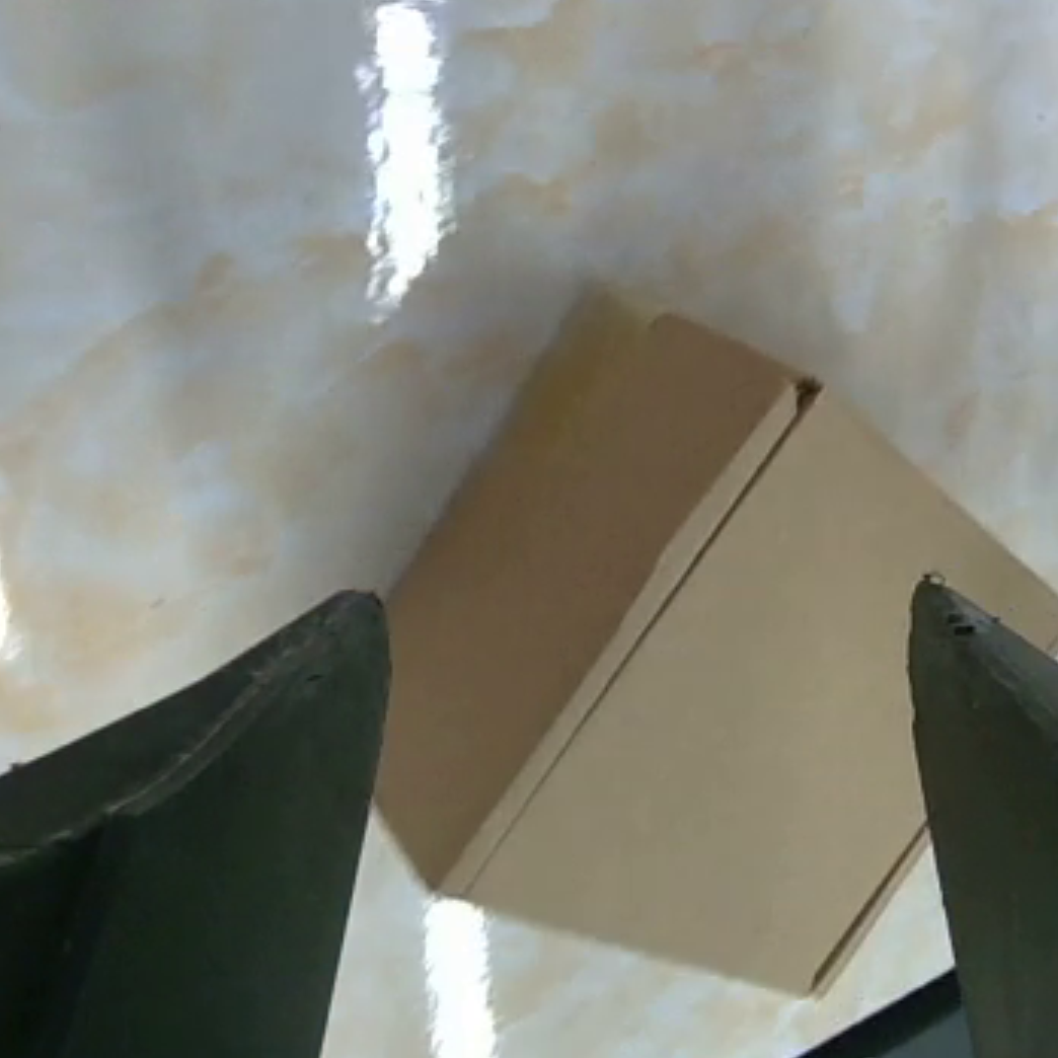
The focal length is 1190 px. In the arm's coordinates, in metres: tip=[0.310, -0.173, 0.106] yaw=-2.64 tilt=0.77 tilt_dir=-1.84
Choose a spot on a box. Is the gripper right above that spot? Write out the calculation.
Box: pixel (652, 731)
Spot straight below the gripper: (375, 434)
Gap right in the picture ≈ 0.022 m
Gap up in the picture ≈ -0.039 m
Picture right, in the arm's axes = (cos(yaw), sin(yaw)) = (cos(-2.64), sin(-2.64)) = (-0.877, -0.481)
Picture up, in the arm's axes = (-sin(yaw), cos(yaw)) = (0.481, -0.877)
Move = gap right · picture right + gap up · picture up = 0.022 · (-0.877, -0.481) + (-0.039) · (0.481, -0.877) = (-0.038, 0.024) m
Target = tip + move = (0.310, -0.173) + (-0.038, 0.024) = (0.272, -0.149) m
Distance to move = √((-0.038)² + 0.024²) = 0.045 m
Lined up (within 0.02 m)? 0.045 ≥ 0.02, so no
